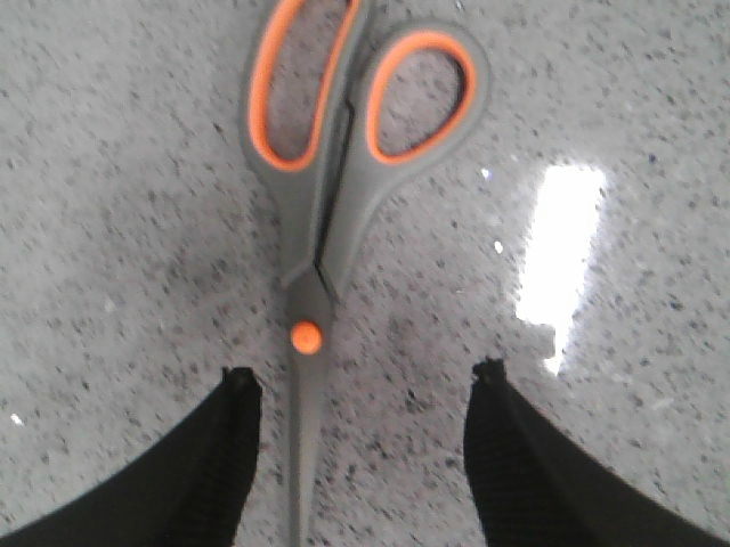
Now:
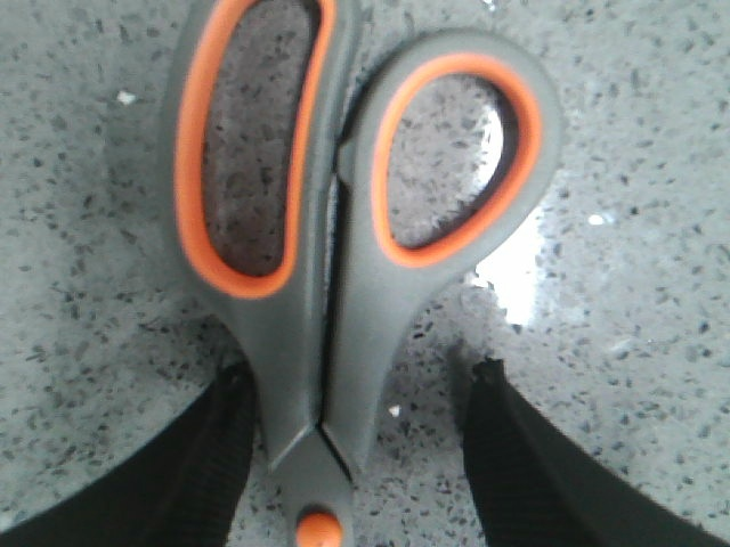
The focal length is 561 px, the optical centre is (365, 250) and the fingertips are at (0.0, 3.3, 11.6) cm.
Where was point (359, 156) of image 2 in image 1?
[363, 86]
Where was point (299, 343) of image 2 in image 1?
[311, 205]
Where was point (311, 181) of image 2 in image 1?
[333, 99]
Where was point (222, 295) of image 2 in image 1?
[268, 166]
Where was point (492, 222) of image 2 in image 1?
[441, 143]
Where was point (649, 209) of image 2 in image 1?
[550, 154]
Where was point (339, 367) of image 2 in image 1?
[333, 224]
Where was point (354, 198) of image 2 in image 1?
[356, 114]
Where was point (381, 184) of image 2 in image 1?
[375, 107]
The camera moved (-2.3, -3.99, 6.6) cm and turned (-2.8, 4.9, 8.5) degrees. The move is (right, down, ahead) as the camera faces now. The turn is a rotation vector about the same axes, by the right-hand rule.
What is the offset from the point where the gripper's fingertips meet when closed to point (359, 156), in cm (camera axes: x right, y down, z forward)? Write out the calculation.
Match in image 1: (363, 86)
Lens distortion: small
Without the rotation = (363, 86) rotated by (2.8, -4.9, -8.5) degrees = (288, 61)
Parallax in y = 61 − 156 = -95 px
Pixels from centre = 61 − 250 = -189 px
Depth = (focal length × move down − pixels from centre × move ahead) / parallax = (561 × (-3.99) − (-189) × 6.6) / (-95) = (-2238.39 − (-1247.4)) / (-95) = -990.99 / (-95) = 10.4 cm
Right of the camera = (x − centre x) × depth / focal length = (359 − 365) × 10.4 / 561 = -0.1 cm
Down from the camera = (y − centre y) × depth / focal length = (156 − 250) × 10.4 / 561 = -1.7 cm
From the fingertips = (right, down, depth) − fingertips = (-0.1, -1.7, 10.4) − (0.0, 3.3, 11.6) = (-0.1, -5.0, -1.2) cm
Between the fingers? no
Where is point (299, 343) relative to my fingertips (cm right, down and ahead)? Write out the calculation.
Match in image 1: (311, 205)
Lens distortion: small
Without the rotation = (311, 205) rotated by (2.8, -4.9, -8.5) degrees = (254, 189)
Parallax in y = 189 − 343 = -154 px
Pixels from centre = 189 − 250 = -61 px
Depth = (focal length × move down − pixels from centre × move ahead) / parallax = (561 × (-3.99) − (-61) × 6.6) / (-154) = (-2238.39 − (-402.6)) / (-154) = -1835.79 / (-154) = 11.9 cm
Right of the camera = (x − centre x) × depth / focal length = (299 − 365) × 11.9 / 561 = -1.4 cm
Down from the camera = (y − centre y) × depth / focal length = (343 − 250) × 11.9 / 561 = 2.0 cm
From the fingertips = (right, down, depth) − fingertips = (-1.4, 2.0, 11.9) − (0.0, 3.3, 11.6) = (-1.4, -1.3, 0.3) cm
Between the fingers? maybe
